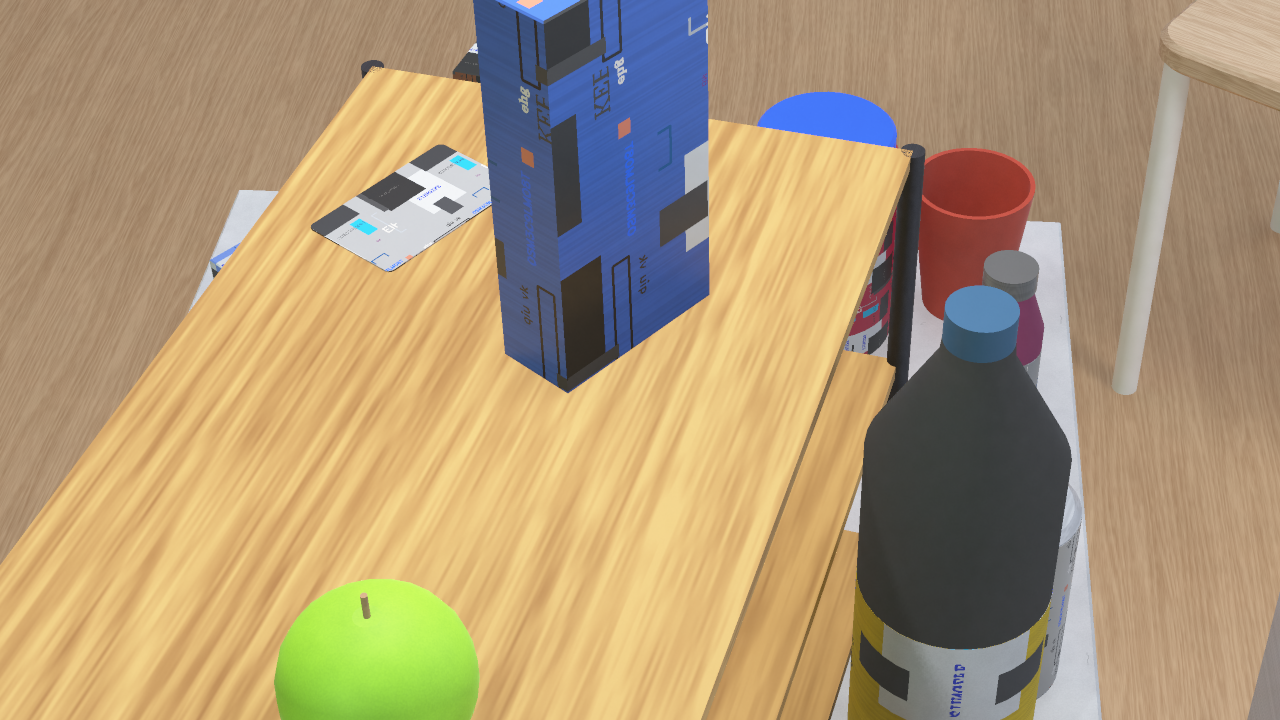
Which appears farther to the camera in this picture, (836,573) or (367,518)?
(836,573)

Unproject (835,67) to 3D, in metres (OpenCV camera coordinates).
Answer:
(0.270, -0.403, 2.873)

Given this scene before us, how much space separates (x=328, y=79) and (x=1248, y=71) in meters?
1.346

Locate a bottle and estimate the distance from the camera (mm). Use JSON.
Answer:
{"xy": [958, 530], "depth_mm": 860}

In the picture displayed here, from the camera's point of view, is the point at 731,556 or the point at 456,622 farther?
the point at 731,556

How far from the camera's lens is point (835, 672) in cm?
109.1

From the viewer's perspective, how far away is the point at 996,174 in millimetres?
1302

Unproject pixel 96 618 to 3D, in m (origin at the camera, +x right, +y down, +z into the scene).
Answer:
(-0.203, 0.097, 0.778)

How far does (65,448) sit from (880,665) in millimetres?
1580

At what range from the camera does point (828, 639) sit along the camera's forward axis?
1.108 metres

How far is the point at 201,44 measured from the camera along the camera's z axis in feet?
9.714

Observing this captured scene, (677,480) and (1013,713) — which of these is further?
(1013,713)

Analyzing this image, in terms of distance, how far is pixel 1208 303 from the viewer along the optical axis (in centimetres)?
246.7

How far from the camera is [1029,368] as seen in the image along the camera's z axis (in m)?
1.165

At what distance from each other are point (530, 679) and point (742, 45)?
2249mm

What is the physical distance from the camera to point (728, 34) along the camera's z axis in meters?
2.944

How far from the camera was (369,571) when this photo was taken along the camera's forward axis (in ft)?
2.599

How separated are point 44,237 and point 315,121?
39.8 centimetres
